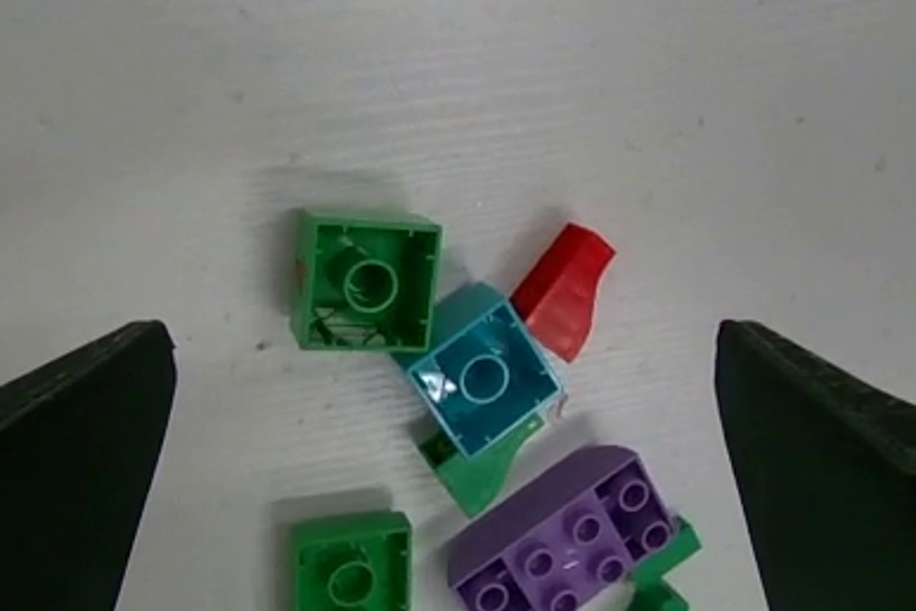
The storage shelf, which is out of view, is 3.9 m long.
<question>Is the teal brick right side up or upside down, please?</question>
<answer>Upside down</answer>
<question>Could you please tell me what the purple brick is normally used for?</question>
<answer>Building toy structures</answer>
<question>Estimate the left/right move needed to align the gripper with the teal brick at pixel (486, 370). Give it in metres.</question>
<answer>Right 0.010 m</answer>
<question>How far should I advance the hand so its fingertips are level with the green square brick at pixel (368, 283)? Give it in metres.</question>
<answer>0.053 m</answer>
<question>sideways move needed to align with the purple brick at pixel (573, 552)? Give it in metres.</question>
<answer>Right 0.034 m</answer>
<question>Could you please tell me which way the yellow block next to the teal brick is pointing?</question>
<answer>That block is red, not yellow.</answer>
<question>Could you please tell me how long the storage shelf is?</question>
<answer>3.9 m</answer>
